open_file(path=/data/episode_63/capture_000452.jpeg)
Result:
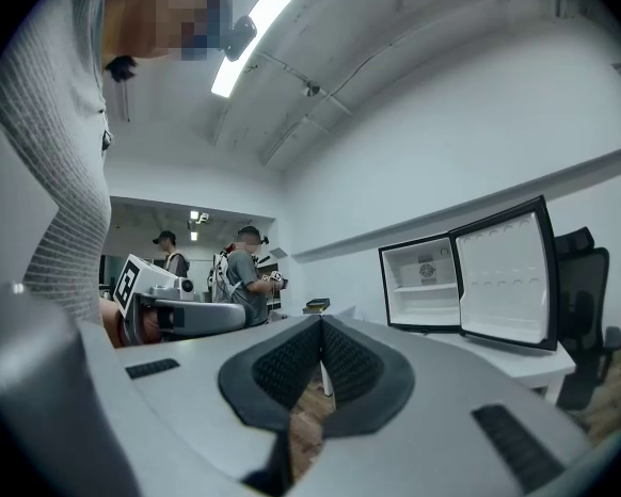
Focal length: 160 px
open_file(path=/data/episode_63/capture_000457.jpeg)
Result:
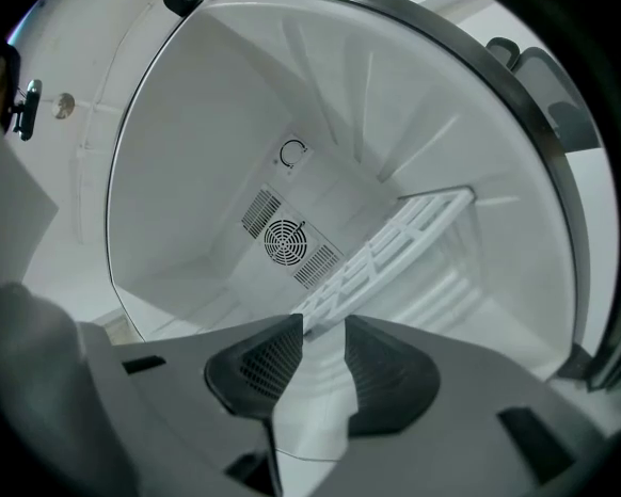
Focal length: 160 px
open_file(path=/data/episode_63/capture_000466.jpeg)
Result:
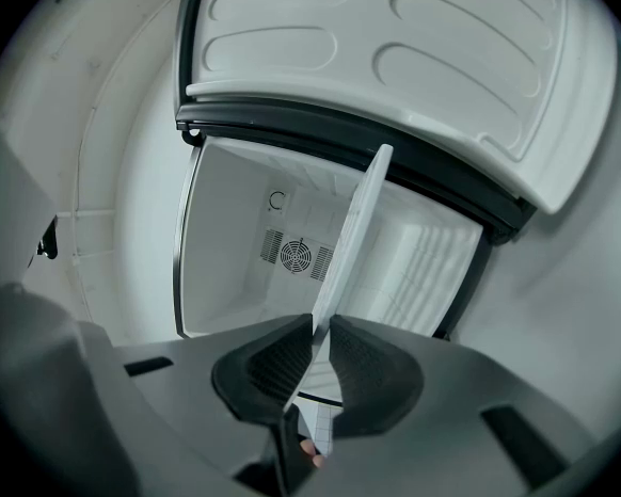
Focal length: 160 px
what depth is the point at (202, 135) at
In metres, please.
Approximately 0.19 m
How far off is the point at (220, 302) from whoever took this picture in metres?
Approximately 0.38 m
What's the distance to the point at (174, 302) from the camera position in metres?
Approximately 0.26 m
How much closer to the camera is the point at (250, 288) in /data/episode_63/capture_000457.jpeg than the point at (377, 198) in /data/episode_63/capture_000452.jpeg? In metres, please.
1.11 m
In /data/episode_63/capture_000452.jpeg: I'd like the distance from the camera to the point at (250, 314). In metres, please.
Approximately 0.15 m
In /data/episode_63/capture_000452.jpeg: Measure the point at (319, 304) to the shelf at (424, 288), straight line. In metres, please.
Approximately 1.07 m
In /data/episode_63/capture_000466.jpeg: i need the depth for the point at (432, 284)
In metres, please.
Approximately 0.21 m
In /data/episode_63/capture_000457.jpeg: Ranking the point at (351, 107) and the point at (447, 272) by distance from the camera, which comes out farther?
The point at (447, 272)
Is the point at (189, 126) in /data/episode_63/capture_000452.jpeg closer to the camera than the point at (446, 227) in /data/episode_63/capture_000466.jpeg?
Nope
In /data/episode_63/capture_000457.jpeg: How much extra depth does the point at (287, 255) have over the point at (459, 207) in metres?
Approximately 0.23 m
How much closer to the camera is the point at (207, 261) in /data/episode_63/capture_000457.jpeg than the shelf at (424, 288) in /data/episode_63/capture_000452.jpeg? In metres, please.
0.40 m
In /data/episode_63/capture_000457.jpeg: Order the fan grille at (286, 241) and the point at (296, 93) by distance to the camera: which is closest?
The point at (296, 93)
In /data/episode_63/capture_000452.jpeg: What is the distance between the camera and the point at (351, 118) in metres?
Approximately 1.65 m
